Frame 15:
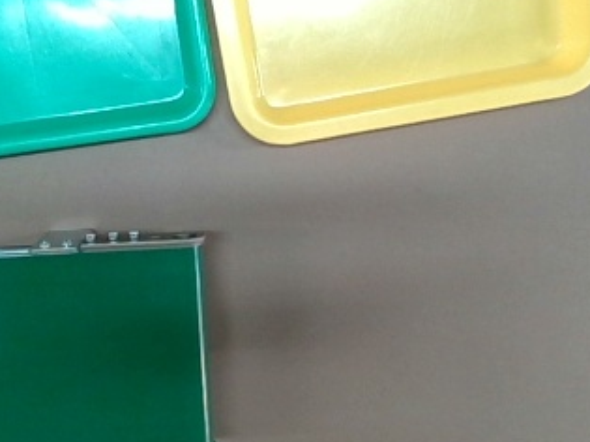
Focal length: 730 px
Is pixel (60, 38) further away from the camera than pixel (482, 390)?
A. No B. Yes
A
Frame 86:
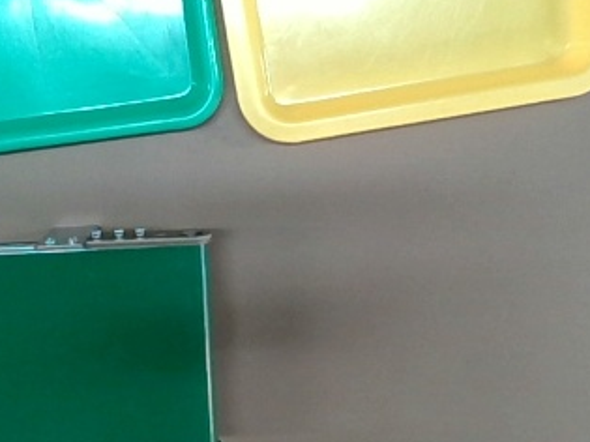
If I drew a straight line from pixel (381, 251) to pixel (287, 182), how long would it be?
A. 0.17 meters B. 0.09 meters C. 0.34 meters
B
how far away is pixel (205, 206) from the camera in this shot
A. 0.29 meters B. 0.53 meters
B
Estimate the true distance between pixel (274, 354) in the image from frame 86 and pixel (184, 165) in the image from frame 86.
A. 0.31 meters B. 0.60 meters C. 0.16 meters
C
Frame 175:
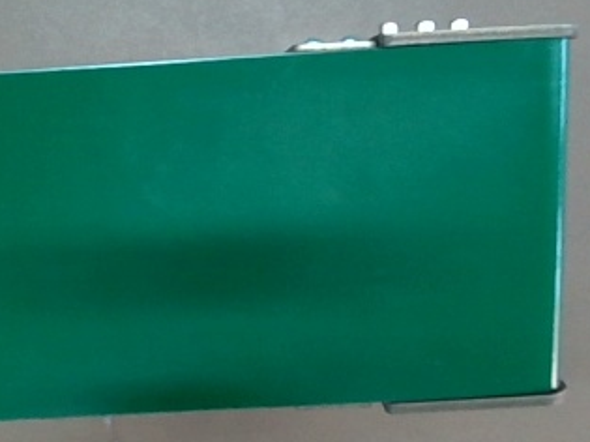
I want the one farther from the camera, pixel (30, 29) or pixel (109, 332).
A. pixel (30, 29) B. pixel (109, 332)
A
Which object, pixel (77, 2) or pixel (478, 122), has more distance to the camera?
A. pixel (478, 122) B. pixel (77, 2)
B
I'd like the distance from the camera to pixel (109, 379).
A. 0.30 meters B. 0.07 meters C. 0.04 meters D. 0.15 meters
A
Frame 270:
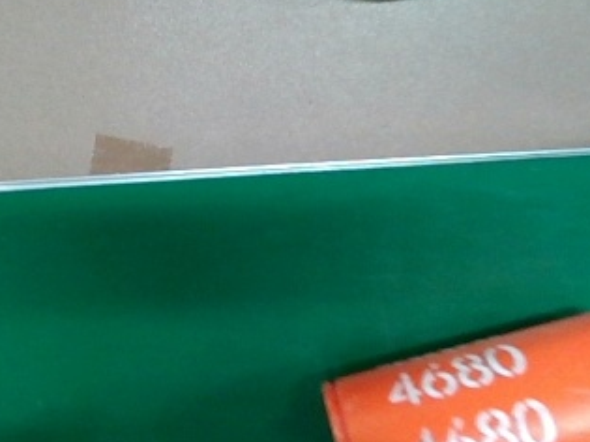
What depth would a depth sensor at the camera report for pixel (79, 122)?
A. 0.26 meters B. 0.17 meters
A
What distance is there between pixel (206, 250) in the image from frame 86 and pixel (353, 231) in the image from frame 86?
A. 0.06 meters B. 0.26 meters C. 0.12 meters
C
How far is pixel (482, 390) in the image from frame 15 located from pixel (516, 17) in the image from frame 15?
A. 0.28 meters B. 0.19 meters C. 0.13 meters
A
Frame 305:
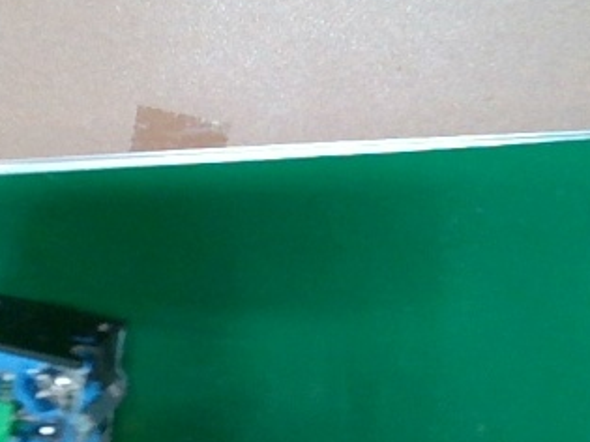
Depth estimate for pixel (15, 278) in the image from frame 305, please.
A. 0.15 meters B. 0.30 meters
A
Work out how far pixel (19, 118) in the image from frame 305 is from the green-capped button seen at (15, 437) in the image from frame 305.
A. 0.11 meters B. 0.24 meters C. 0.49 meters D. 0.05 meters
A
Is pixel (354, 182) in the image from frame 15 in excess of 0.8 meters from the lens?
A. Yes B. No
B
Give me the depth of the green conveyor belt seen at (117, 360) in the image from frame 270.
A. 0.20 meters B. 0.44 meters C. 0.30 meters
A
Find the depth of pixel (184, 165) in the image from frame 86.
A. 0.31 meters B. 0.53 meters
B
